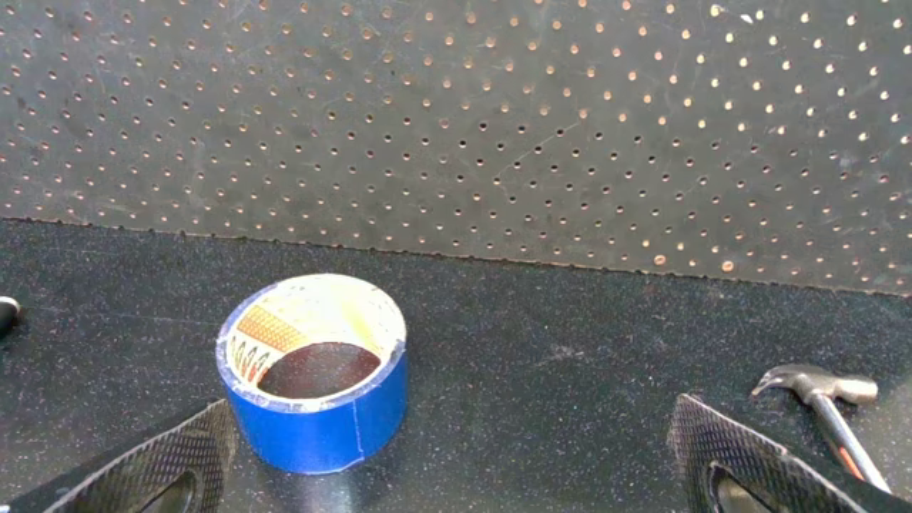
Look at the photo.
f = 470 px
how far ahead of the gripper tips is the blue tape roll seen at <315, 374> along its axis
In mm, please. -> 115 millimeters.
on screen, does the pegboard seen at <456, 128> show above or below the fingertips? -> Above.
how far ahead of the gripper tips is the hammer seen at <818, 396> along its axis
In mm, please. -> 114 millimeters.
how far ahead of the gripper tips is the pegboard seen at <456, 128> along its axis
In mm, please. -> 245 millimeters.
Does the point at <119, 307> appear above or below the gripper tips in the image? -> Above.
